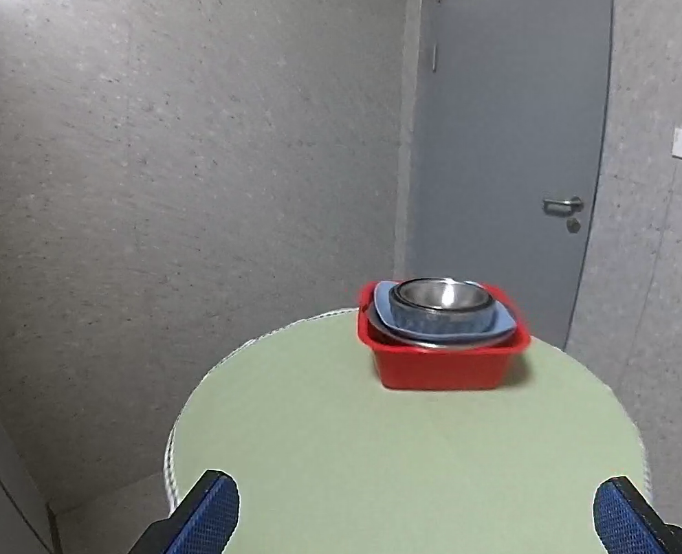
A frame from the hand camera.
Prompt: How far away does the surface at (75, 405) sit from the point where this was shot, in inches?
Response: Roughly 54.8 in.

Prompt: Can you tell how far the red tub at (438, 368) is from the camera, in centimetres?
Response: Roughly 59.1 cm.

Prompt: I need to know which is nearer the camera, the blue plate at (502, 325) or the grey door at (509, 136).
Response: The blue plate.

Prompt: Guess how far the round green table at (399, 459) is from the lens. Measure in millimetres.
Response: Roughly 488 mm.

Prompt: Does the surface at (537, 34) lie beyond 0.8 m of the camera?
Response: Yes.

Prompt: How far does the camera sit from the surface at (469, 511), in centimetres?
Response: Roughly 40.0 cm.

